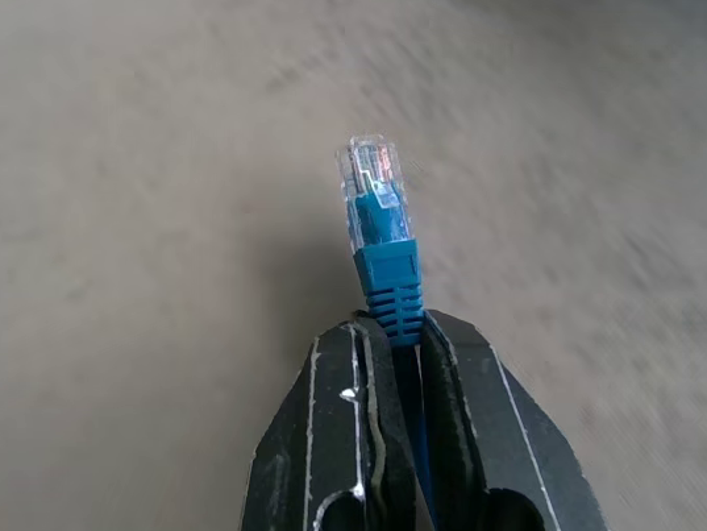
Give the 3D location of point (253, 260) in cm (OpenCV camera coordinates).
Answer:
(-2.2, -0.1, 11.6)

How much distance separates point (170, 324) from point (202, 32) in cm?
8.5

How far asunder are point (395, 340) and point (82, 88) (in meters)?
0.108

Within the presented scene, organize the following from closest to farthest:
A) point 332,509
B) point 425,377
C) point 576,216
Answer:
point 332,509, point 425,377, point 576,216

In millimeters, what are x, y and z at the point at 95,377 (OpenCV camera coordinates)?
(-53, 23, 104)

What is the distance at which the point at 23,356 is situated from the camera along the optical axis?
10.5 cm

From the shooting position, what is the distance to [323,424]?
6.4cm

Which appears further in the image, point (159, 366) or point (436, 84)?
point (436, 84)

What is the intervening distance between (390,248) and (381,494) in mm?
45

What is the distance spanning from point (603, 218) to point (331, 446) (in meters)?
0.089

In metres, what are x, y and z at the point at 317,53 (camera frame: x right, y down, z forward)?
(-0.010, -0.057, 0.142)

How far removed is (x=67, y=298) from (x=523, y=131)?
0.372ft

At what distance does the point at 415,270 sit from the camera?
0.305 feet

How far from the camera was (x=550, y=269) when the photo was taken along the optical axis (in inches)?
4.52

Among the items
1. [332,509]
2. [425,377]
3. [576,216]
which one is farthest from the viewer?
[576,216]

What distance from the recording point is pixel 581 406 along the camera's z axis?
102 millimetres

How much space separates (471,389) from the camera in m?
0.070

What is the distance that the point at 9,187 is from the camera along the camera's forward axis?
12.3cm

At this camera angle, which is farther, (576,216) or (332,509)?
(576,216)

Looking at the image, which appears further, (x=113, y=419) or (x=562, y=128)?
(x=562, y=128)

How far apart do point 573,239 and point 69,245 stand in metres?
0.114

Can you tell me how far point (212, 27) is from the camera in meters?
0.144

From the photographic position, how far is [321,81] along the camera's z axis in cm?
13.8
